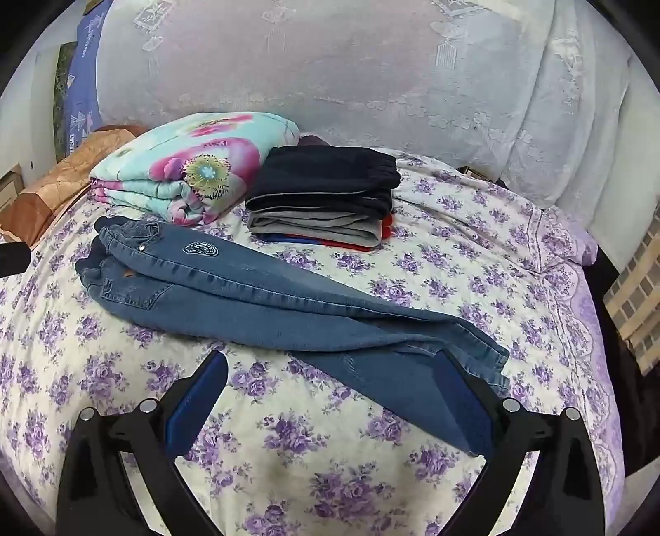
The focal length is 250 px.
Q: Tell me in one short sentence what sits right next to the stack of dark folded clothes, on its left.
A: A folded turquoise fabric item with pink flowers is next to the stack, on its left.
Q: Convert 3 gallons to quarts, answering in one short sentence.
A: 3 gallons is 12 quarts.
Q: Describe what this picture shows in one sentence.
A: A robot gripper's two black fingers reach over a bed with a purple floral sheet, where a pair of blue jeans lies in front of a stack of folded clothes and a folded floral blanket.
Q: Find the distance between the pants seen at (289, 297) and the camera. (in inches) Leave out the unit.
A: 11.3
Q: Find the depth of the spot at pixel (276, 304). (in inches) Leave out the unit.
A: 11.2
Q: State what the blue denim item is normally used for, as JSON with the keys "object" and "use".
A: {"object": "jeans", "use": "worn as clothing on the legs and lower body"}
